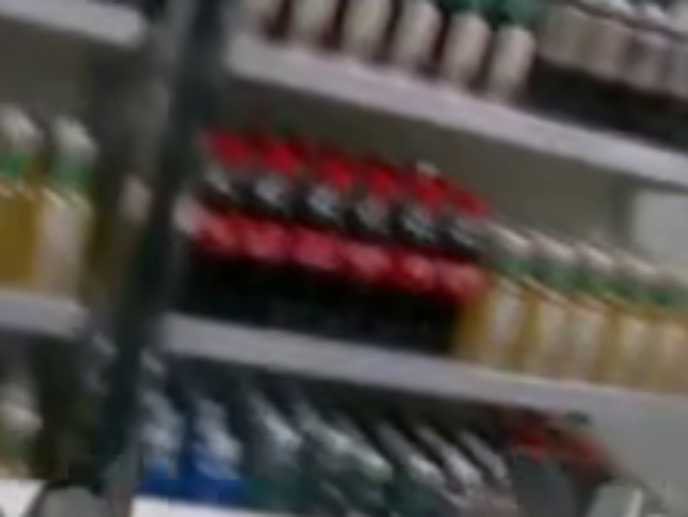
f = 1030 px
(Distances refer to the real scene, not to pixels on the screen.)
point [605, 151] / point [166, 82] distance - 0.7 metres
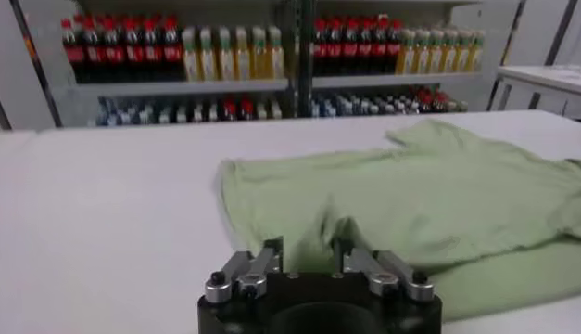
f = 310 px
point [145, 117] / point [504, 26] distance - 1.7 metres
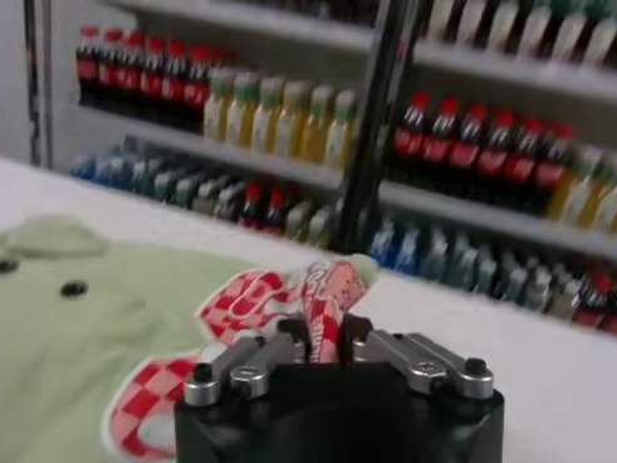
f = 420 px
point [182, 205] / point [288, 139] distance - 0.4 metres
